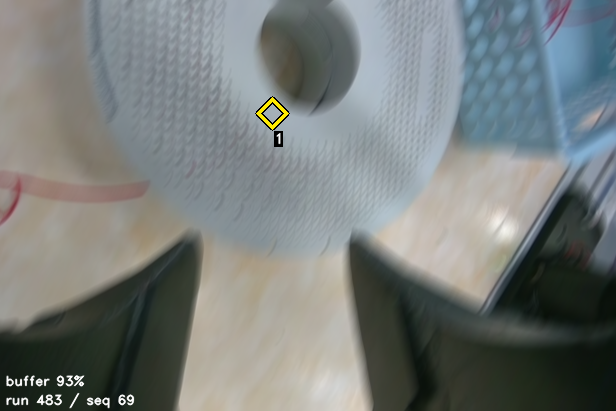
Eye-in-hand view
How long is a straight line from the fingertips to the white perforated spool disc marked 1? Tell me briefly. Distance is 2.6 inches.
